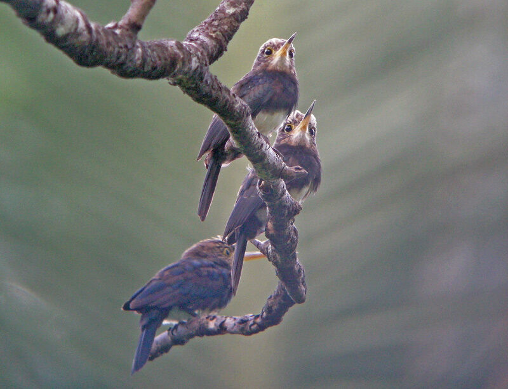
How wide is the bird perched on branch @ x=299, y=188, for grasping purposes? 0.044 m.
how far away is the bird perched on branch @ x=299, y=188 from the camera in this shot 0.613 m.
